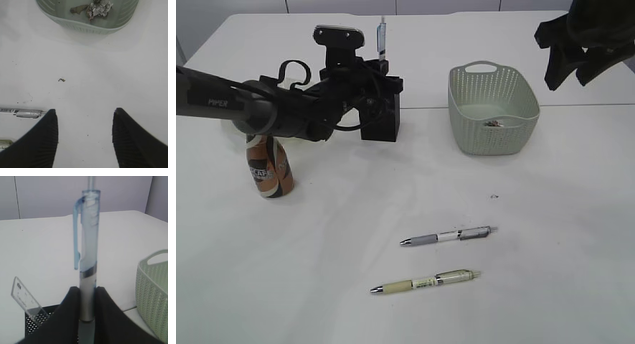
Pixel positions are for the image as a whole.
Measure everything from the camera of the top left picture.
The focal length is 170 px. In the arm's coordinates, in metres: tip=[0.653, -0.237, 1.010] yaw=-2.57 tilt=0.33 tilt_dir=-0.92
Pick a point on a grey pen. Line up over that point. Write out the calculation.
Grey pen: at (8, 112)
Spot straight below the gripper: (85, 79)
Error right in the picture ~ -0.146 m
Error up in the picture ~ -0.061 m
Picture right, in the arm's axes = (cos(yaw), sin(yaw)) = (cos(-2.57), sin(-2.57)) = (-0.841, -0.541)
Picture up, in the arm's axes = (-sin(yaw), cos(yaw)) = (0.541, -0.841)
Move = error right * picture right + error up * picture up = -0.146 * (-0.841, -0.541) + (-0.061) * (0.541, -0.841) = (0.090, 0.130) m
Goal = tip + move = (0.653, -0.237) + (0.090, 0.130) = (0.743, -0.107) m
Distance to move = sqrt(0.090**2 + 0.130**2) = 0.158 m
Lined up to begin with (within 0.02 m)? 0.158 >= 0.02, so no
